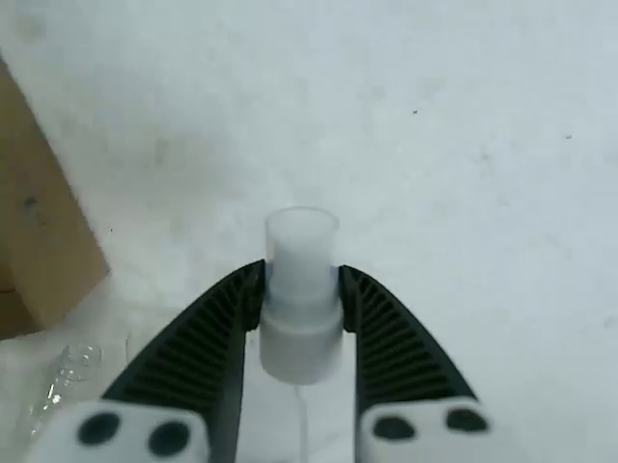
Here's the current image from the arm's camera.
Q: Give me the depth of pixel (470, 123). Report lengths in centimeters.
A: 17.7 cm
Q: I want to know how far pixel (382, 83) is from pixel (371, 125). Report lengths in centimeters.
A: 1.7 cm
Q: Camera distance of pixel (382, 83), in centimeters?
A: 17.0 cm
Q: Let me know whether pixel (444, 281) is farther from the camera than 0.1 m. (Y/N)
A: Y
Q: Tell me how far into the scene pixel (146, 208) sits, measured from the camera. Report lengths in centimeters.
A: 20.0 cm
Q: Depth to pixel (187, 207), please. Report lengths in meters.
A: 0.199 m
